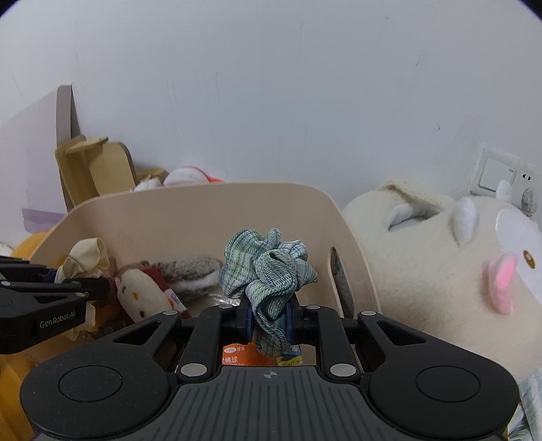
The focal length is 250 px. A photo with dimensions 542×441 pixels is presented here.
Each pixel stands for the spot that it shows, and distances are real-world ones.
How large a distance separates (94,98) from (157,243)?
36.8cm

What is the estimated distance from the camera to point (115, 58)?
30.4cm

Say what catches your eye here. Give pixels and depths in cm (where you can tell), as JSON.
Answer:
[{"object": "large cream plush animal", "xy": [440, 265], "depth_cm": 15.5}, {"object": "wall socket", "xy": [501, 176]}, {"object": "green plaid scrunchie", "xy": [267, 267], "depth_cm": 12.2}]

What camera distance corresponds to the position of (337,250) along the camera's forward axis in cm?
21.1

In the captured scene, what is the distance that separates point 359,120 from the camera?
31.0 centimetres

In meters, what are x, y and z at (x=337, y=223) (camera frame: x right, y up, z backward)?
(0.057, 0.012, -0.211)

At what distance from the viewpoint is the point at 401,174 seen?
340 millimetres

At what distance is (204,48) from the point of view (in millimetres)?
285

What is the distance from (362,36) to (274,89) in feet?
0.482

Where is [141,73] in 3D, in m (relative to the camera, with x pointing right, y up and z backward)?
(-0.219, 0.278, -0.321)

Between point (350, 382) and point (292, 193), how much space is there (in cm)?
21.3

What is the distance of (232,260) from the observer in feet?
0.450

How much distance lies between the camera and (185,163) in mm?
416

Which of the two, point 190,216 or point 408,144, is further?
point 408,144

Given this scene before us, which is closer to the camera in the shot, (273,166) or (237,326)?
(237,326)

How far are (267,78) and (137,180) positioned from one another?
0.874 ft

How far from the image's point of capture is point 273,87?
308 millimetres

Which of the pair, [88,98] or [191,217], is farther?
[88,98]
